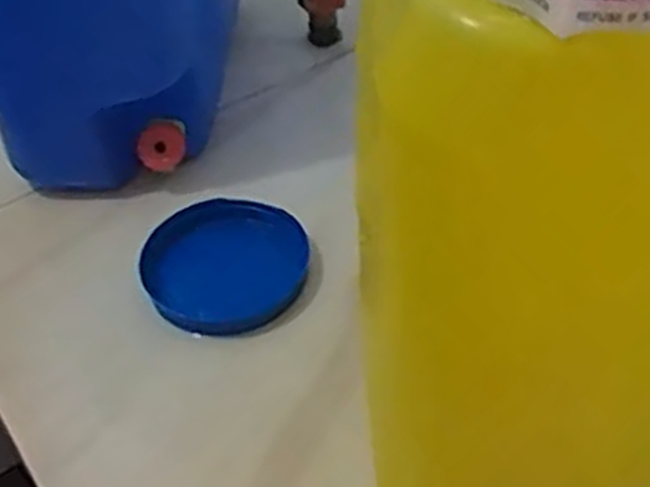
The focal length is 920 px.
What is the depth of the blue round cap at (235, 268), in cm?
70.5
